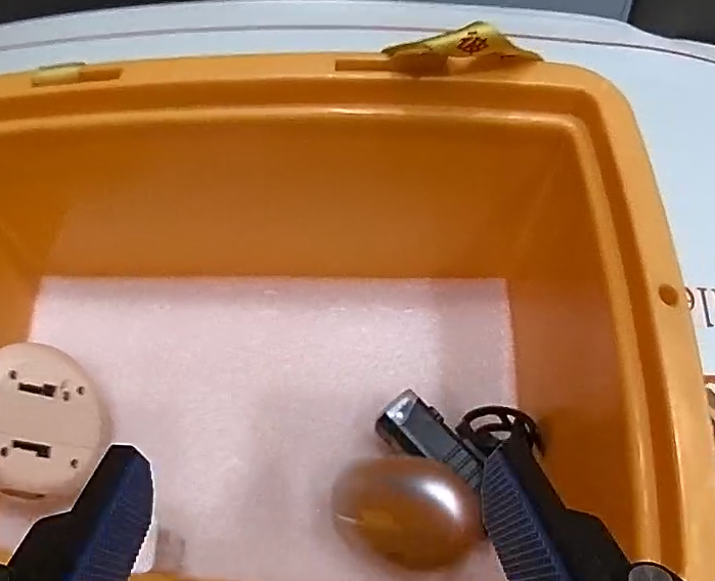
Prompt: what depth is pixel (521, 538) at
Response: 9.8 cm

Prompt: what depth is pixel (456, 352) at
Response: 30.5 cm

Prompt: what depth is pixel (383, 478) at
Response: 23.7 cm

